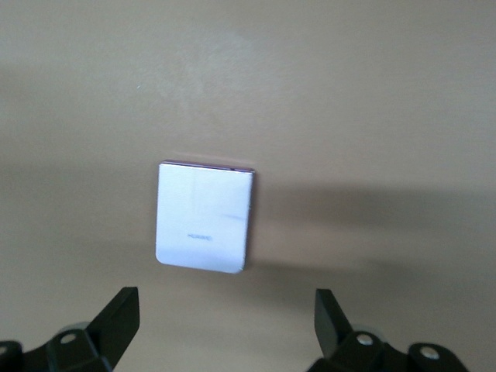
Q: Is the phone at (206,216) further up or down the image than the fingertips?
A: In the image, the phone at (206,216) appears further up.
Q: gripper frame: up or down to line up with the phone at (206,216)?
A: To aim directly at the phone at (206,216), the end effector must shift, in its own frame, up.
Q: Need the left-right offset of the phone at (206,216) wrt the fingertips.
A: 2.3 cm left to line up with the phone at (206,216).
